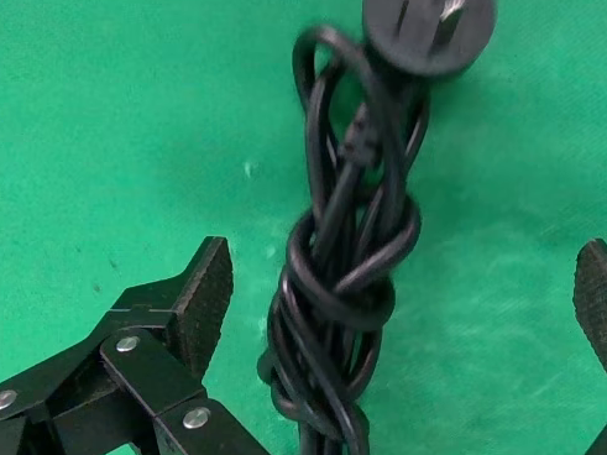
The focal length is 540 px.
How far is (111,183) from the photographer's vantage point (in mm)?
207

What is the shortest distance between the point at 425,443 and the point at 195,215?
0.123 m

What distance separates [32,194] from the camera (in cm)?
20.9

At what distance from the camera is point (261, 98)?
0.192 m

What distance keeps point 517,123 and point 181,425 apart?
0.477 feet

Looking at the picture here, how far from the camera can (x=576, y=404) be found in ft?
0.622

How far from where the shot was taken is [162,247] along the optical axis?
0.681 feet

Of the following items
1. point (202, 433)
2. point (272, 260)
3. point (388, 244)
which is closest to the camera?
point (202, 433)

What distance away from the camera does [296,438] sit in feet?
0.681

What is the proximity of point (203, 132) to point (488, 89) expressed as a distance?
100mm

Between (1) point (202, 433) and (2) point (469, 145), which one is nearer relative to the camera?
(1) point (202, 433)

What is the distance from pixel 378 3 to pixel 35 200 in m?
0.144

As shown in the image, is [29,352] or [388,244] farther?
[29,352]

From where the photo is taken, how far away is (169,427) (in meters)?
0.088

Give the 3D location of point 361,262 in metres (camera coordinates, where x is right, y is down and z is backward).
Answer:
(0.017, 0.010, -0.154)

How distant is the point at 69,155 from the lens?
20.7 cm

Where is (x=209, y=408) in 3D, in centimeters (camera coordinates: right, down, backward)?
(-1.5, 3.0, -9.1)

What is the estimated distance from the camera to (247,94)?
19.3cm

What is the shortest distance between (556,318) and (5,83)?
0.700ft

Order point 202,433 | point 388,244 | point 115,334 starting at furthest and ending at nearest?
point 388,244, point 115,334, point 202,433

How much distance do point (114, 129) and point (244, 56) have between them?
5.3cm

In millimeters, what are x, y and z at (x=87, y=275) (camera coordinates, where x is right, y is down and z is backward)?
(-81, 18, -215)

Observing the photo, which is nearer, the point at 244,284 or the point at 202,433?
the point at 202,433
